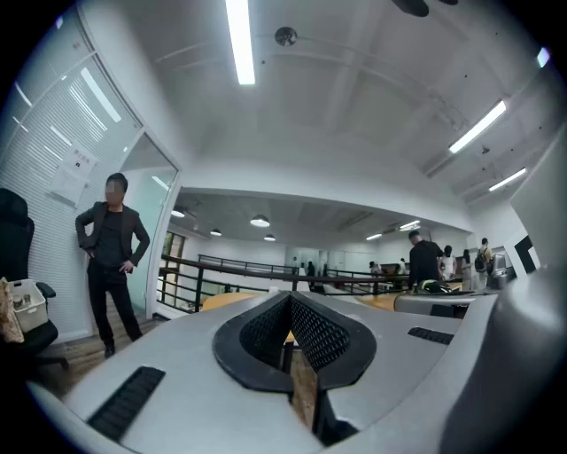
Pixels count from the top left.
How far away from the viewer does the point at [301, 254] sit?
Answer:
704 cm
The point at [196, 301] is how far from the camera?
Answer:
149 cm
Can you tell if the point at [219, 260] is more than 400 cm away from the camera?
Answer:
Yes
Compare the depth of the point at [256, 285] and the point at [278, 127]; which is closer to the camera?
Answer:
The point at [278, 127]
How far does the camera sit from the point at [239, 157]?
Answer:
210 cm
